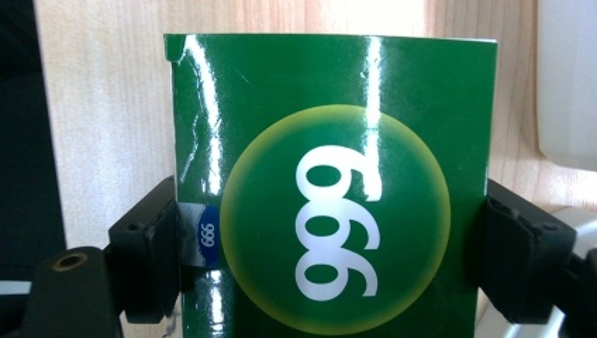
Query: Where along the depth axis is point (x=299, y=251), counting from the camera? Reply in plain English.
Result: That's 7.5 cm.
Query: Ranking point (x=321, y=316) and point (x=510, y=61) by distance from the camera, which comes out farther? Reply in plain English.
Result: Point (x=510, y=61) is the more distant one.
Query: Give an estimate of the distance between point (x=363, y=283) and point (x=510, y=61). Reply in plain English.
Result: About 14.4 cm, straight-line.
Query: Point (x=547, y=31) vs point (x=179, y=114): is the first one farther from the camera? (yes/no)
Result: Yes
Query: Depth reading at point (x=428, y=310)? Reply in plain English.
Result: 7.9 cm.
